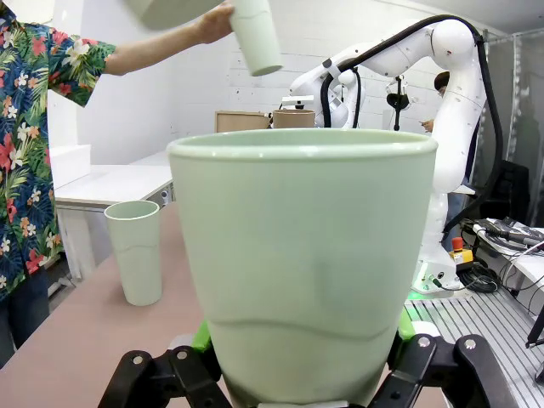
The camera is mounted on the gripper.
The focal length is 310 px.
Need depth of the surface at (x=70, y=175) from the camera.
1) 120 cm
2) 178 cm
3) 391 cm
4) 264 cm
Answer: 1)
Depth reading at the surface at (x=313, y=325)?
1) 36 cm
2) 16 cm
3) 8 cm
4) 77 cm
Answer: 3)
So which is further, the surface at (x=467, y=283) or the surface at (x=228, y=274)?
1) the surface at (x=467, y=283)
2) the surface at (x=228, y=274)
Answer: 1)
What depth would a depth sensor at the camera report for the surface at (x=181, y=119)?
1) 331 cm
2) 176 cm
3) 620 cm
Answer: 1)
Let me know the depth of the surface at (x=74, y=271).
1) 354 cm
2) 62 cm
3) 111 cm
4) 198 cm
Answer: 4)
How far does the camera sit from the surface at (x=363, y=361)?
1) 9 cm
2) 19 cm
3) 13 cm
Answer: 1)
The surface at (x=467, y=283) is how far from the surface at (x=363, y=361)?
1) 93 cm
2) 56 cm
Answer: 1)
